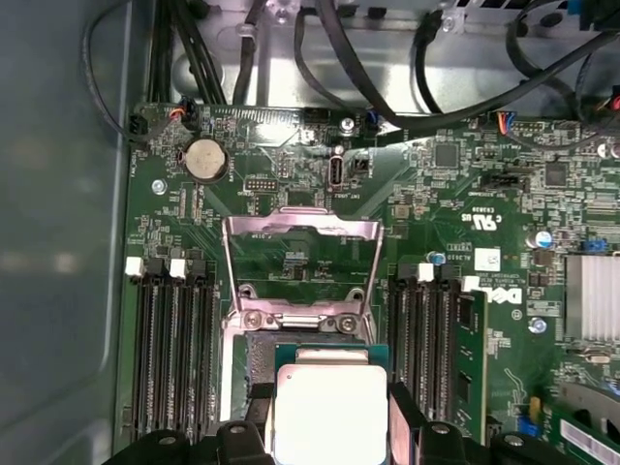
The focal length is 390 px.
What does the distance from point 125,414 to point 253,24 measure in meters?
0.215

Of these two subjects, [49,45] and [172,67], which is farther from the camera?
[172,67]

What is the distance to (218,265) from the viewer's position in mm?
194

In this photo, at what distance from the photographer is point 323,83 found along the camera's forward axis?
0.214 meters

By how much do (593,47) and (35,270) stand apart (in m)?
0.256

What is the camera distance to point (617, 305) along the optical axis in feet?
0.618

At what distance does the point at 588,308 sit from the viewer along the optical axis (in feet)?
0.613

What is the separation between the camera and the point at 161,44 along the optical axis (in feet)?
0.701

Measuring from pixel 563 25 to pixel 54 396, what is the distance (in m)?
0.309

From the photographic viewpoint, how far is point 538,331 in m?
0.193

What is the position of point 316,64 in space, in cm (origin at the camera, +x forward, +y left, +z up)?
(21.4, -0.5, 9.6)

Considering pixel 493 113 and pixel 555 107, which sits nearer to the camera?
pixel 493 113

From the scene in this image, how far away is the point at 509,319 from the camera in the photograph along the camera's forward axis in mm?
195

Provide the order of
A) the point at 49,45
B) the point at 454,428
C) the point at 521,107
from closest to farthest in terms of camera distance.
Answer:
the point at 454,428 < the point at 49,45 < the point at 521,107

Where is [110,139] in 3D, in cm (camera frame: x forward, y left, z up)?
(18.0, 9.3, 4.6)

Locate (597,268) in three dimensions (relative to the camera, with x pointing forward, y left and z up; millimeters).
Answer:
(189, -144, -16)

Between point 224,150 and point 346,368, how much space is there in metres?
0.118

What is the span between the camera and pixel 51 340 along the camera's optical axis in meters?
0.143

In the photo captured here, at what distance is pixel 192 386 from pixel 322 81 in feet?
0.572

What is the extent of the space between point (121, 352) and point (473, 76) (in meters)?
0.237

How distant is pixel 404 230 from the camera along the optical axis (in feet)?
0.643

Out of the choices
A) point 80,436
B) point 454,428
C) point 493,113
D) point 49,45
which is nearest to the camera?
point 454,428
